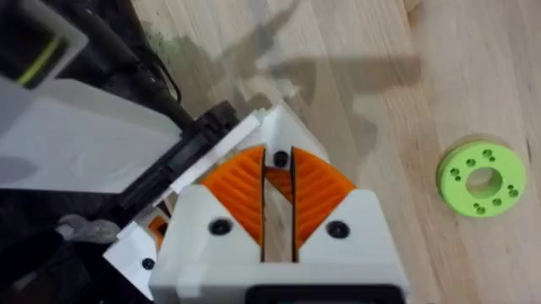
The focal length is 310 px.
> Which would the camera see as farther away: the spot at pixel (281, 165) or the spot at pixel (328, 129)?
the spot at pixel (328, 129)
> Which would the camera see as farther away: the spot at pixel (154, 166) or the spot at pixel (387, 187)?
the spot at pixel (387, 187)
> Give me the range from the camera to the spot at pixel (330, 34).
35.1 cm
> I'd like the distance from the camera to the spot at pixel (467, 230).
38.7 cm
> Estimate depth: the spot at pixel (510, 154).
34.0 cm
